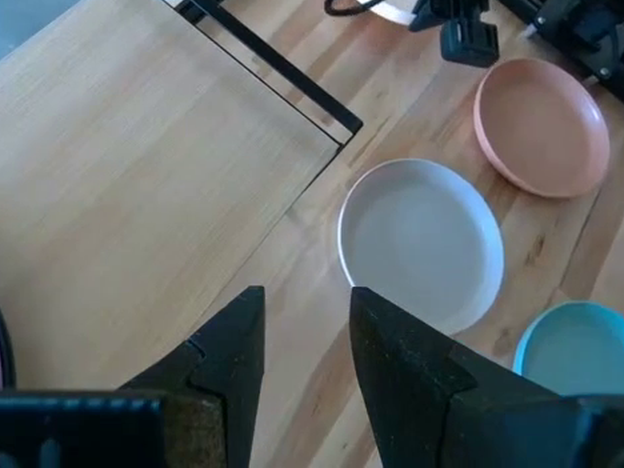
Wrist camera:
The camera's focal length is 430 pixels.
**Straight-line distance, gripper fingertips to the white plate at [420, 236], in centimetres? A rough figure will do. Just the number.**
39

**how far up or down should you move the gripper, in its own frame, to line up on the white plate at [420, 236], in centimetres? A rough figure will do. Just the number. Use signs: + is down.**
11

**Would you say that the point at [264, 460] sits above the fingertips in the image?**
no

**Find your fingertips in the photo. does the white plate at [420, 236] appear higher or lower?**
higher

